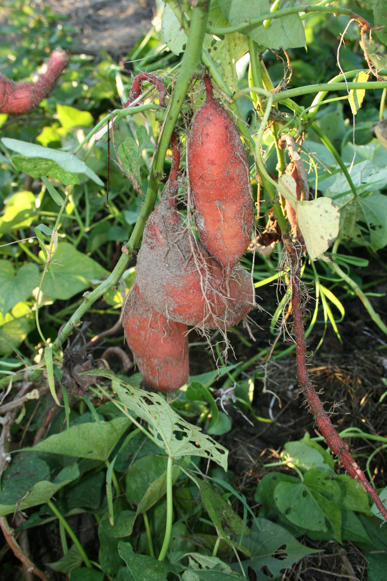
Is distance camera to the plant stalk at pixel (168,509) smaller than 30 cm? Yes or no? No.
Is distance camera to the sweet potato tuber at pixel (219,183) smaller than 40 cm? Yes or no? Yes.
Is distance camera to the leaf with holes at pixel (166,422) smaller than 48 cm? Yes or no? Yes.
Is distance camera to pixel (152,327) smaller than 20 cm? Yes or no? No.
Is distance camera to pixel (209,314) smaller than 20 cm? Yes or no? No.
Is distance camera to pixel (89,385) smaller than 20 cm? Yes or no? No.
